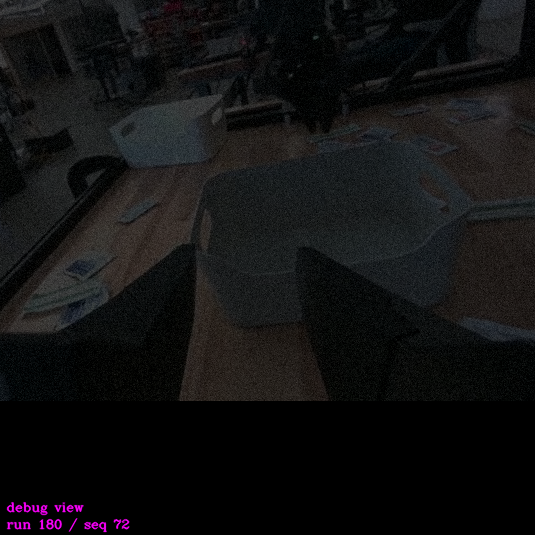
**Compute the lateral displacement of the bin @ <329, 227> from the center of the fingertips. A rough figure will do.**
Right 10 centimeters.

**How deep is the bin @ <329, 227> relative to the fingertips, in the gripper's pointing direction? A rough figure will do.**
25 centimeters.

